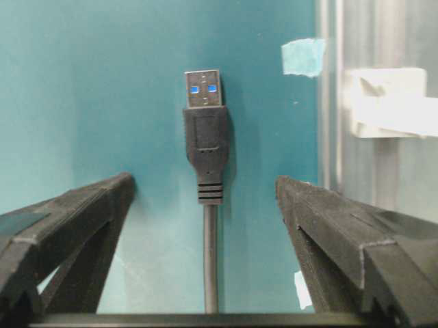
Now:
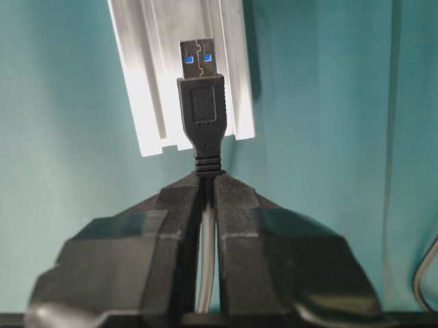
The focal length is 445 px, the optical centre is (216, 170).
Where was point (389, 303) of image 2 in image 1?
out of view
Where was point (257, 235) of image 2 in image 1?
on the gripper
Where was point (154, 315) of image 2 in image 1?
on the gripper
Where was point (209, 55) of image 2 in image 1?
moved
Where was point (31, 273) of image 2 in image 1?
out of view
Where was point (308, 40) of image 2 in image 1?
out of view
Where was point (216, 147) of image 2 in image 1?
moved
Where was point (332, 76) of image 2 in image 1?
out of view
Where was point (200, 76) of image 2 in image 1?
moved
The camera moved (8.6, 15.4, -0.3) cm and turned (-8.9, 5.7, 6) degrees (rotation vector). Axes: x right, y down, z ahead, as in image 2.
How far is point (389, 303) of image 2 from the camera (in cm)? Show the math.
In image 1: out of view, so can't triangulate
Depth ≈ 32.7 cm
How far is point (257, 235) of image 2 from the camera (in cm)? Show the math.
In image 1: it moves with the camera, so can't triangulate
Depth ≈ 8.8 cm
